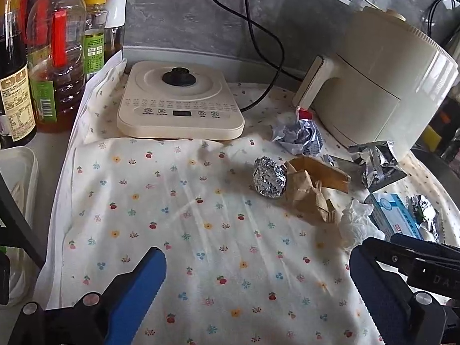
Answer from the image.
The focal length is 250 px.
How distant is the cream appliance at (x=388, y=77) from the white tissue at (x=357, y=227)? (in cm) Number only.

24

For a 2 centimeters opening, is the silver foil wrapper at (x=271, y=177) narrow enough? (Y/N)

N

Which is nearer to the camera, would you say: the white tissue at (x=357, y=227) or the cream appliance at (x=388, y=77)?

white tissue

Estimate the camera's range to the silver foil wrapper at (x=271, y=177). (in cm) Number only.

26

